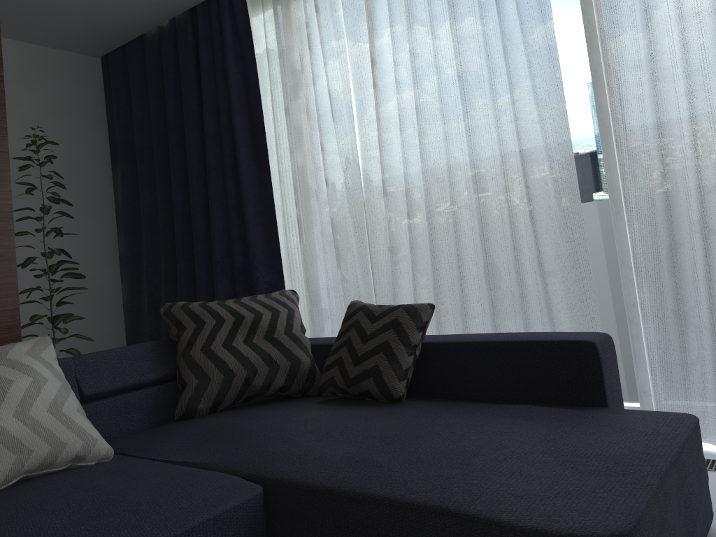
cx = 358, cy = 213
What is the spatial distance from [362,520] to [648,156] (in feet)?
5.77

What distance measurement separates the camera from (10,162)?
3.99m

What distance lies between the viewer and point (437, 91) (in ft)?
9.78

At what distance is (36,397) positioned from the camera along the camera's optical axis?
70.0 inches

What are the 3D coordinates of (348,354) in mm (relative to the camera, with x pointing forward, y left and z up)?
(2279, 35, -520)

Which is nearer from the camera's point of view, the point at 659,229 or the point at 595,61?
the point at 659,229

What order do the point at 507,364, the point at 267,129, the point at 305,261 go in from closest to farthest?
the point at 507,364
the point at 305,261
the point at 267,129

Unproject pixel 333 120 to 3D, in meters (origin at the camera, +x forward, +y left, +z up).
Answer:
(3.34, 0.13, 0.50)

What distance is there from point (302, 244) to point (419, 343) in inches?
54.6

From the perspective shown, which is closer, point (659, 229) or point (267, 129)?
point (659, 229)

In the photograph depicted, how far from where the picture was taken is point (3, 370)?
1.78m

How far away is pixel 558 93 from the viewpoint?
8.58 feet

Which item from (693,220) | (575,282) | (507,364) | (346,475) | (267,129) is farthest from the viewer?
(267,129)

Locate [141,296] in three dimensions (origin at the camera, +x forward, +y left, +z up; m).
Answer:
(4.37, 1.53, -0.59)

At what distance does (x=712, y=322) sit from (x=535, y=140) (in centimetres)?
100

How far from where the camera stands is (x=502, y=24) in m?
2.72

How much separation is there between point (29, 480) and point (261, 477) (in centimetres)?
67

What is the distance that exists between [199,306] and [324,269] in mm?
1004

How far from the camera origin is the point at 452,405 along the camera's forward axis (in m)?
2.03

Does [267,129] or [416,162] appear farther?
[267,129]

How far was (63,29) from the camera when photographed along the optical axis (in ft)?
13.3

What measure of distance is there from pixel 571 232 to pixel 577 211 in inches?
3.6

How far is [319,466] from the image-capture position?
1567 mm
